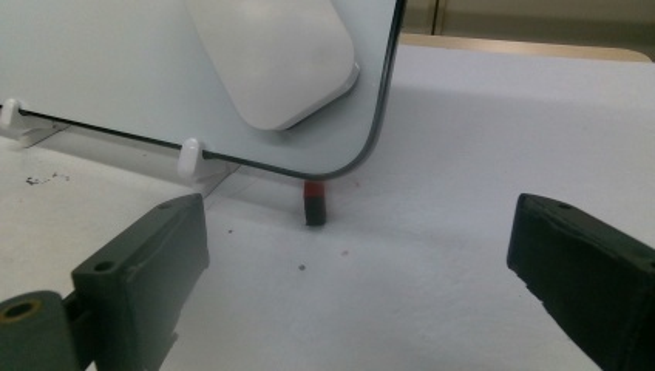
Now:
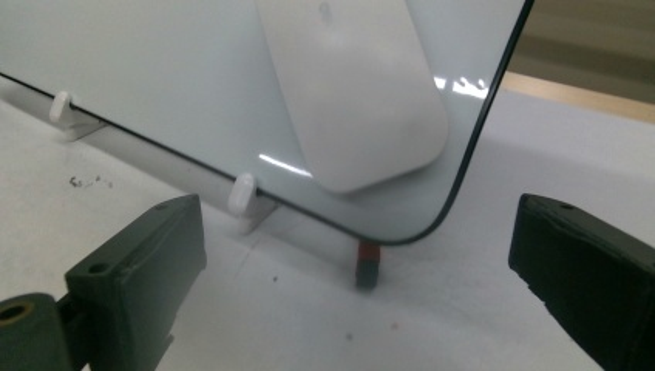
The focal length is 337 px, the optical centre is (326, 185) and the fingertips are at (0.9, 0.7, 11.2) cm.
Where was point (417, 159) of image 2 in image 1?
[332, 83]
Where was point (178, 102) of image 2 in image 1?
[121, 87]
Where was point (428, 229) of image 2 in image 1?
[361, 154]
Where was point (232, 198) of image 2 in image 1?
[180, 165]
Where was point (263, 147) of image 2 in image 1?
[202, 112]
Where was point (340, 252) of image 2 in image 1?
[291, 200]
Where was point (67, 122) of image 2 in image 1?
[19, 129]
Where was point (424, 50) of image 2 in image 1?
out of view
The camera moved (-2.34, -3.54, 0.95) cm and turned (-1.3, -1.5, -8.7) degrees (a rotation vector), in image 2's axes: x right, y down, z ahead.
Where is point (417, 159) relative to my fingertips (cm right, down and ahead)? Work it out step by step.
In image 1: (332, 83)
Lens distortion: small
Without the rotation = (332, 83) rotated by (1.3, 1.5, 8.7) degrees = (357, 77)
Shift in y = 77 − 159 = -82 px
Pixels from centre = 77 − 185 = -108 px
Depth = (focal length × move down − pixels from centre × move ahead) ÷ shift = (337 × (-3.54) − (-108) × 0.95) ÷ (-82) = (-1192.98 − (-102.6)) ÷ (-82) = -1090.38 ÷ (-82) = 13.3 cm
Right of the camera = (x − centre x) × depth ÷ focal length = (417 − 326) × 13.3 ÷ 337 = 3.6 cm
Down from the camera = (y − centre y) × depth ÷ focal length = (159 − 185) × 13.3 ÷ 337 = -1.0 cm
From the fingertips = (right, down, depth) − fingertips = (3.6, -1.0, 13.3) − (0.9, 0.7, 11.2) = (2.7, -1.7, 2.1) cm
Between the fingers? no
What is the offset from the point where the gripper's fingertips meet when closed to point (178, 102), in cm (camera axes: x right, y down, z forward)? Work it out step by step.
In image 1: (121, 87)
Lens distortion: small
Without the rotation = (121, 87) rotated by (1.3, 1.5, 8.7) degrees = (149, 51)
Shift in y = 51 − 102 = -51 px
Pixels from centre = 51 − 185 = -134 px
Depth = (focal length × move down − pixels from centre × move ahead) ÷ shift = (337 × (-3.54) − (-134) × 0.95) ÷ (-51) = (-1192.98 − (-127.3)) ÷ (-51) = -1065.68 ÷ (-51) = 20.9 cm
Right of the camera = (x − centre x) × depth ÷ focal length = (178 − 326) × 20.9 ÷ 337 = -9.2 cm
Down from the camera = (y − centre y) × depth ÷ focal length = (102 − 185) × 20.9 ÷ 337 = -5.1 cm
From the fingertips = (right, down, depth) − fingertips = (-9.2, -5.1, 20.9) − (0.9, 0.7, 11.2) = (-10.1, -5.8, 9.7) cm
Between the fingers? no
